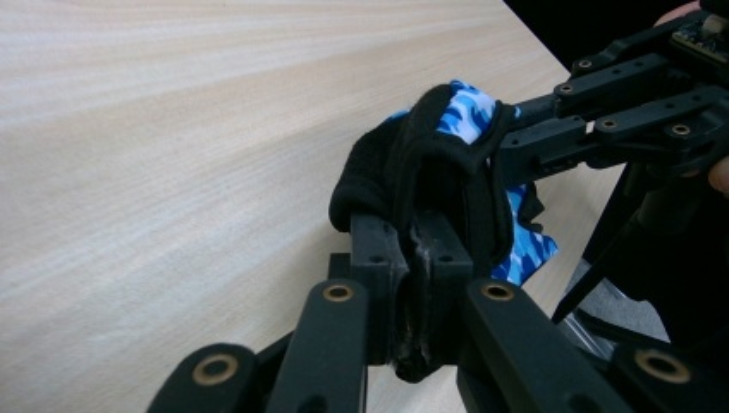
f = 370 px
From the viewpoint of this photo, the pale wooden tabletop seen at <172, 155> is 140 mm away.
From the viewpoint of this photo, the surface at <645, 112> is 145 mm away.
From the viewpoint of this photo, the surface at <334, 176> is 174 mm away.
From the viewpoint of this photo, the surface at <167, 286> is 118 mm away.
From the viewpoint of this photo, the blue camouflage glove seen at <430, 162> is 97 mm away.
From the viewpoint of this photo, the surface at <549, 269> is 216 mm away.
